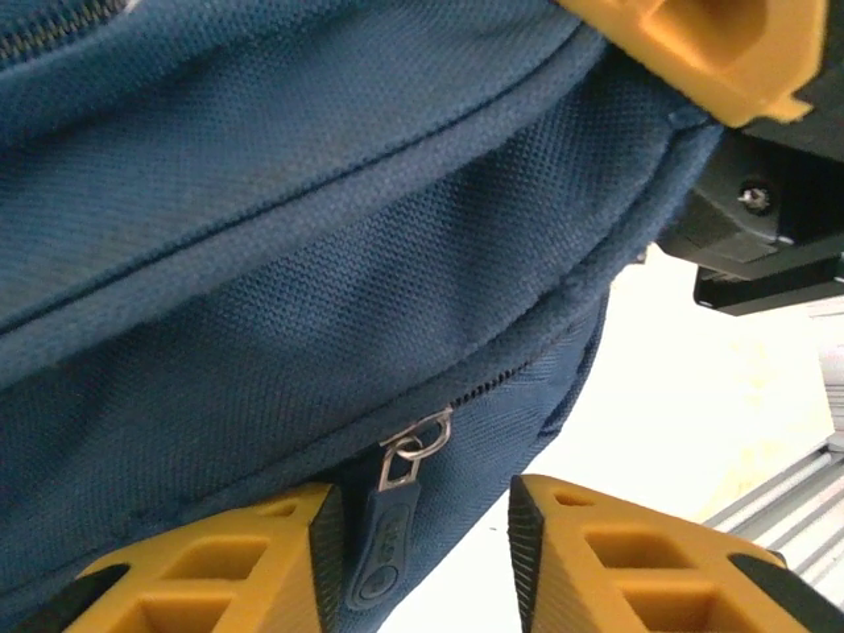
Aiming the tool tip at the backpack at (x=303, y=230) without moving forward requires 1.4 centimeters to the left and 5.6 centimeters up.
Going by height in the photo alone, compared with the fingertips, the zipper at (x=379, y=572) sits lower.
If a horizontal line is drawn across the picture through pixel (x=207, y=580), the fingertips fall above it.
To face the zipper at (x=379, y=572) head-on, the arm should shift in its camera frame down.
